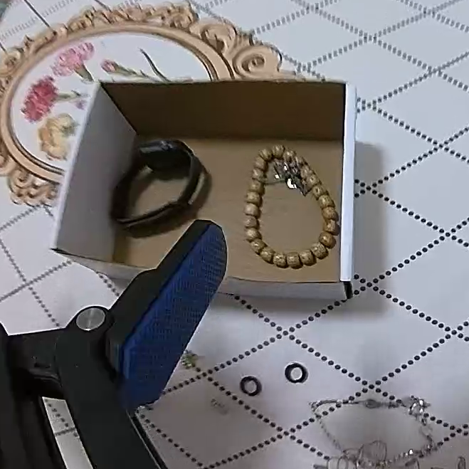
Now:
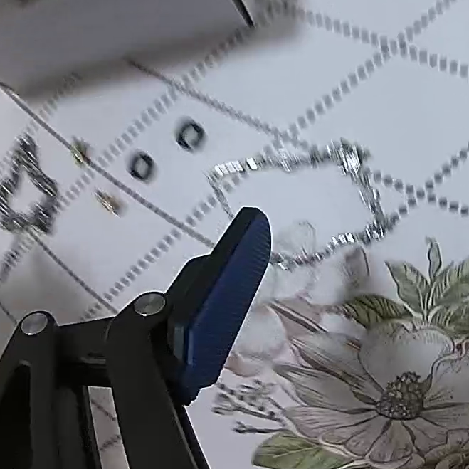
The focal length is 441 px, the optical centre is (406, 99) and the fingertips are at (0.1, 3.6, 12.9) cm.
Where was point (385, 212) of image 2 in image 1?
[435, 440]
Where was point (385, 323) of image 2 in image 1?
out of view
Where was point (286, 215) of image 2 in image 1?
[368, 436]
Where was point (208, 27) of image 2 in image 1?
[315, 297]
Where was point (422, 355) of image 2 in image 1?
out of view
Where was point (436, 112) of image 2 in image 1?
out of view
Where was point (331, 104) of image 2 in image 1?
[406, 368]
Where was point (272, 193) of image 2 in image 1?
[358, 421]
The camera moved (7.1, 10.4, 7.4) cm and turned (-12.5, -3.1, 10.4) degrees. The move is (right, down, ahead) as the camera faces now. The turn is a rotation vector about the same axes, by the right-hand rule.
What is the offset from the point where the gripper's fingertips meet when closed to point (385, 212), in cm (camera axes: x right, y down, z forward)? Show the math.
Same point in image 1: (435, 440)
Lens distortion: too large to triangulate
Depth by eye ~ 17.0 cm
Right of the camera = (x - centre x) * depth / focal length = (385 - 406) * 17.0 / 441 = -0.8 cm
Down from the camera = (y - centre y) * depth / focal length = (212 - 99) * 17.0 / 441 = 4.4 cm
Offset = (right, down, depth) - fingertips = (-0.8, 4.4, 17.0) - (0.1, 3.6, 12.9) = (-0.9, 0.8, 4.1) cm
Between the fingers? no
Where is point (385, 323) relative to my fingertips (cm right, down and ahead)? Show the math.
Same point in image 1: out of view, so can't triangulate
Depth by eye ~ 15.5 cm
Right of the camera ~ -0.8 cm
Down from the camera ~ 8.7 cm
Offset = (right, down, depth) - fingertips = (-0.8, 8.7, 15.5) - (0.1, 3.6, 12.9) = (-0.9, 5.1, 2.6) cm
Between the fingers? no
